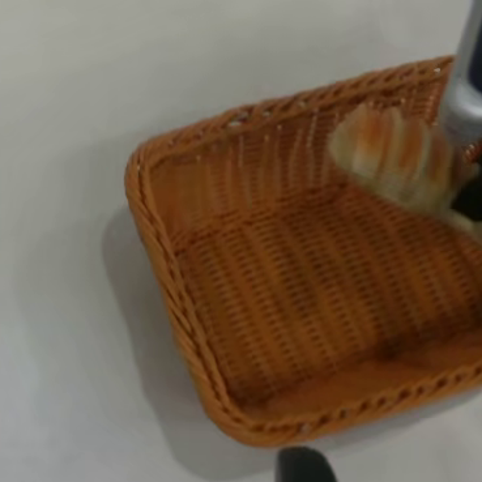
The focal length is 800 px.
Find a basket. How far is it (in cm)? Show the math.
Position in the image: (299, 301)
Opposite edges: (306, 92), (415, 406)
Size in the image = √((415 - 306)² + (406 - 92)²) = 332 px
Physical size ≈ 20.5 cm
Distance from the camera = focal length × physical size / size in the image = 800 × 20.5 / 332 = 49.4 cm
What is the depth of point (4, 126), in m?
0.552
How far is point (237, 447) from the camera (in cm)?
47.9
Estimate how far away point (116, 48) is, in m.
0.599
